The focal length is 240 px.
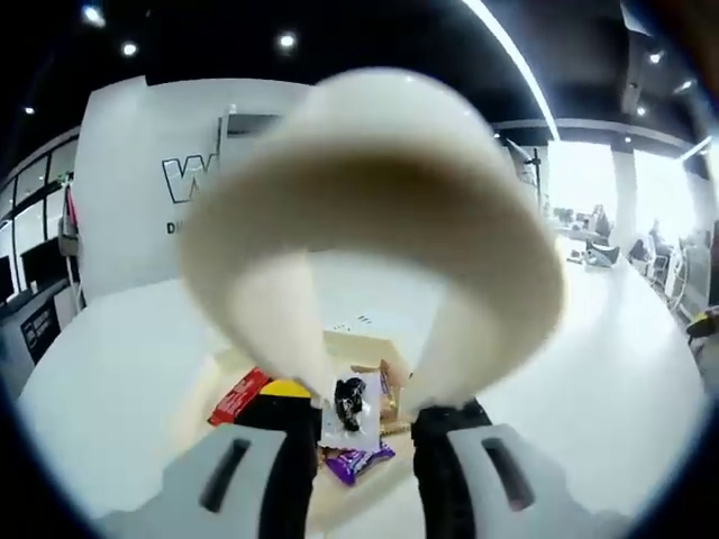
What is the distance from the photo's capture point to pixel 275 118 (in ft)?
5.428

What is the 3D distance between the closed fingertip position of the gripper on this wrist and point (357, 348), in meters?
0.112

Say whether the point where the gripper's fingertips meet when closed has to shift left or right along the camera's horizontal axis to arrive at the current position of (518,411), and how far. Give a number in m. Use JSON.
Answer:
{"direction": "right", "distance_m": 0.141}

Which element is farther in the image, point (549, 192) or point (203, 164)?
point (549, 192)

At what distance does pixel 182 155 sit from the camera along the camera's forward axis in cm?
154.1

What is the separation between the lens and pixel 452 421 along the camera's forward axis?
62 mm

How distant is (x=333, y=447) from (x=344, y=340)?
0.129 meters

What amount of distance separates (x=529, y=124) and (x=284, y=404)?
5537 mm

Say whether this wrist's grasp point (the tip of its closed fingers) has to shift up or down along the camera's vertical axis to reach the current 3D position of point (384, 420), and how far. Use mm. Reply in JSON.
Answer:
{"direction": "down", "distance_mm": 57}

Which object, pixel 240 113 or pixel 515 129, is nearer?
pixel 240 113

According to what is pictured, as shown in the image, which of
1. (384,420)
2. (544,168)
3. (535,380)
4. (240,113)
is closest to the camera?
(384,420)

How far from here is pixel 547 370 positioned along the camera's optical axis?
0.629 ft

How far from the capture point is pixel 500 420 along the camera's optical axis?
14.9 cm

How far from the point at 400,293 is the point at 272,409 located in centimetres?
39.0

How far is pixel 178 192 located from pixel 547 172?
6040 mm

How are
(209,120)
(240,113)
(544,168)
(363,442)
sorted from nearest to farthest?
(363,442) < (240,113) < (209,120) < (544,168)

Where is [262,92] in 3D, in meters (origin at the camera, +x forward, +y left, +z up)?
(1.842, 1.100, 1.912)

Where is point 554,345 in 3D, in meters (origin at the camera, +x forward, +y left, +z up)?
(0.230, -0.254, -0.100)

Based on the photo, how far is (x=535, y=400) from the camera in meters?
0.158

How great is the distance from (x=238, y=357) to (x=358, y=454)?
0.168m

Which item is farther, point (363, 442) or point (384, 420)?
point (384, 420)

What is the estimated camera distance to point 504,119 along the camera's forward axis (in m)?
3.409

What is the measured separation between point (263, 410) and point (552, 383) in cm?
26.5

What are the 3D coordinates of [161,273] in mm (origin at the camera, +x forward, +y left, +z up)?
(1597, 1883, -28)

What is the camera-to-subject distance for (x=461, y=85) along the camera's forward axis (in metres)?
2.613

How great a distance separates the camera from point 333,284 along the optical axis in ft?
1.674

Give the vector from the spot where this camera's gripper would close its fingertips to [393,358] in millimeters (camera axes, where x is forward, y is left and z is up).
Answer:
(80, -29, -30)
